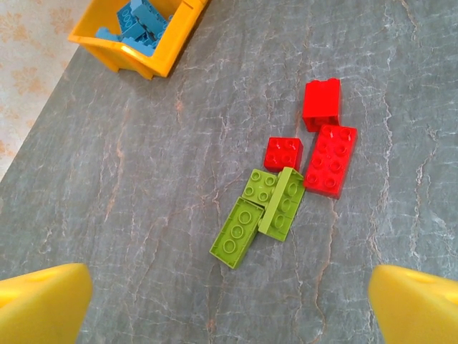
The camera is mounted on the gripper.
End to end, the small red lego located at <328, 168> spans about 6.5 cm.
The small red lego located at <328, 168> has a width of 3.2 cm.
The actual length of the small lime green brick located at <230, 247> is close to 6.4 cm.
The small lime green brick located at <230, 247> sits 27.9 cm from the camera.
